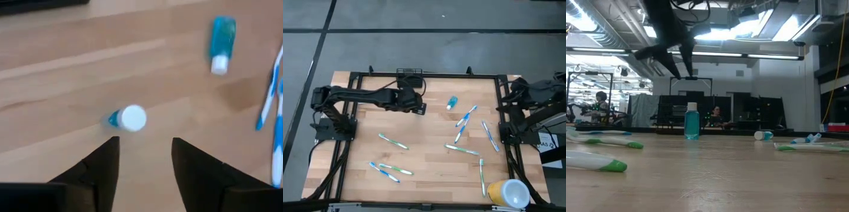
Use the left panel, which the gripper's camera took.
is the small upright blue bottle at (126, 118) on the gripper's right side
No.

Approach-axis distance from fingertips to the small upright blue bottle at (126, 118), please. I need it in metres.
Looks like 0.060 metres.

